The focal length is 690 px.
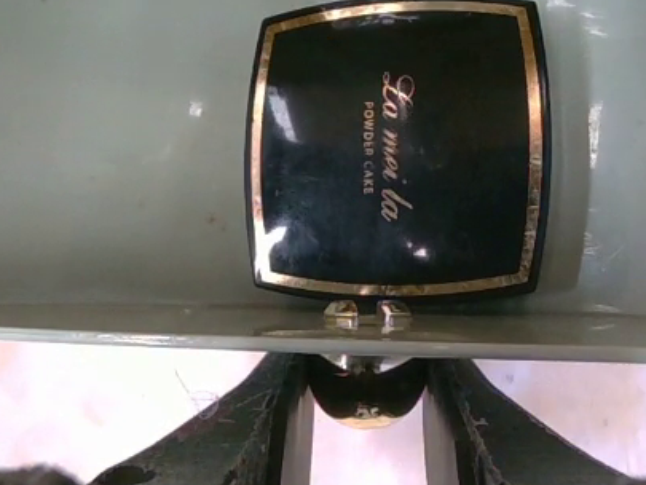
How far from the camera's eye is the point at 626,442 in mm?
172

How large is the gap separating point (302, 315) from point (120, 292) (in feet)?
0.157

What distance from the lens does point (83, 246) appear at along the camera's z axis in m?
0.166

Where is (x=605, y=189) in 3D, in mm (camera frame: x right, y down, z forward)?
(66, -12, 155)

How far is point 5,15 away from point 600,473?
153 millimetres

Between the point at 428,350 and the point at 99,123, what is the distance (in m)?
0.102

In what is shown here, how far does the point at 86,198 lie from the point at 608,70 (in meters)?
0.126

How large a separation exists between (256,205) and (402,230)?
0.032 m

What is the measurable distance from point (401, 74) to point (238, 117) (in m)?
0.050

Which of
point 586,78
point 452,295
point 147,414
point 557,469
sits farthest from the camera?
point 147,414

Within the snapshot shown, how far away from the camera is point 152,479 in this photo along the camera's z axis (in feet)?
0.238

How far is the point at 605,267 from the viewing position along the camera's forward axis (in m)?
0.154

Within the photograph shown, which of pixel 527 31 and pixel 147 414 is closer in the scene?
pixel 527 31

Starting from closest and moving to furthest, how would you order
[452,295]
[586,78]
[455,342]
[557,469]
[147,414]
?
[557,469] < [455,342] < [452,295] < [586,78] < [147,414]

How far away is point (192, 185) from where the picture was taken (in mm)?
174

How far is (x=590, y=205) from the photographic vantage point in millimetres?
157

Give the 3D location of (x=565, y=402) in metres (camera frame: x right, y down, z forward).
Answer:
(0.064, 0.042, 0.176)

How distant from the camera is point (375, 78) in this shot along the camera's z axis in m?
0.146

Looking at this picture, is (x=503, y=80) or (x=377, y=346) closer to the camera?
(x=377, y=346)

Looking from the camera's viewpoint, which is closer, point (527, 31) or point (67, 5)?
point (527, 31)

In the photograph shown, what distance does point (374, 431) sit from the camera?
191 millimetres

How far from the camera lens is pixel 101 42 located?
171 millimetres

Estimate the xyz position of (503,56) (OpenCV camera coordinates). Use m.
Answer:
(0.037, -0.038, 0.140)
